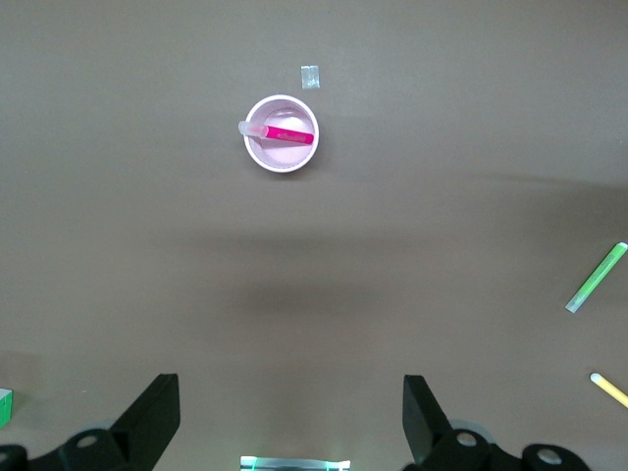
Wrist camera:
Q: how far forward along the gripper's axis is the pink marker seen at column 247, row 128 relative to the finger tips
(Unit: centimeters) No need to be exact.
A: ~29 centimeters
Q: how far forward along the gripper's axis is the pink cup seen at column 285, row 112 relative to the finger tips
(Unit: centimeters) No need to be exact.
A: ~38 centimeters
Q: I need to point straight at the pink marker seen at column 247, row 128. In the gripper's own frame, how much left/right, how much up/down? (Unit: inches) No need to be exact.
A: left by 3 inches and up by 7 inches
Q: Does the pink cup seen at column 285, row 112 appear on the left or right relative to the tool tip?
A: left
